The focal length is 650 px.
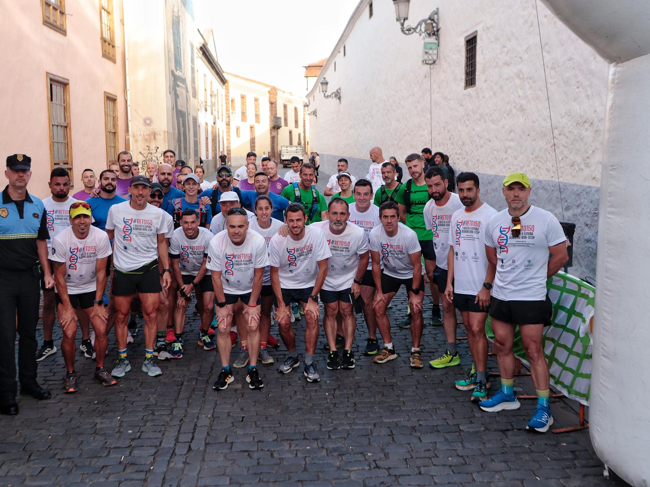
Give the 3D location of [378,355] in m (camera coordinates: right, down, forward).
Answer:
(0.56, 1.18, 6.88)

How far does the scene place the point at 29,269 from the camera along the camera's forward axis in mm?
5674

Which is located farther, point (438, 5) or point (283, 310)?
point (438, 5)

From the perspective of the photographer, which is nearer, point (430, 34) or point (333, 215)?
point (333, 215)

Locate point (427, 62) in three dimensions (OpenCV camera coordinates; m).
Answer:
(2.62, -4.62, 16.63)

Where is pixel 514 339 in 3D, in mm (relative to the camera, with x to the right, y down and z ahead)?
(1771, 895, 6120)

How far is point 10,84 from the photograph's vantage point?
40.3ft

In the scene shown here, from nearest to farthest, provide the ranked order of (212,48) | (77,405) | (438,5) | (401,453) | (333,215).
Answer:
(401,453) < (77,405) < (333,215) < (438,5) < (212,48)

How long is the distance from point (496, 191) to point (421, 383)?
7055mm

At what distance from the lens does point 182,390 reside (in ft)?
19.8

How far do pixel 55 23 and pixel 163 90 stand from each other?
755 centimetres

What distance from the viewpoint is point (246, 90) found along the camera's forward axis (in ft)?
223

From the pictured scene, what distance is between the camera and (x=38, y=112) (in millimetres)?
13620

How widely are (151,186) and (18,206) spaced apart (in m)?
2.05

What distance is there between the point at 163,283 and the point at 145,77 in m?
16.6

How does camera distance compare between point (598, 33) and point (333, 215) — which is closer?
point (598, 33)

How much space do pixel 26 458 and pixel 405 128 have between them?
17.0m

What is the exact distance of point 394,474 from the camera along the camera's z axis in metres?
4.41

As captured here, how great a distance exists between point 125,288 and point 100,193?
184 cm

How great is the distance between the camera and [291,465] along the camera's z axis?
4.55 m

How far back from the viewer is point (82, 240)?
6.25 m

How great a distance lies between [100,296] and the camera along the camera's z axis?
6294 mm

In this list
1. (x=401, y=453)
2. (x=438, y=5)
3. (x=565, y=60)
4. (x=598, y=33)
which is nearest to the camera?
(x=598, y=33)
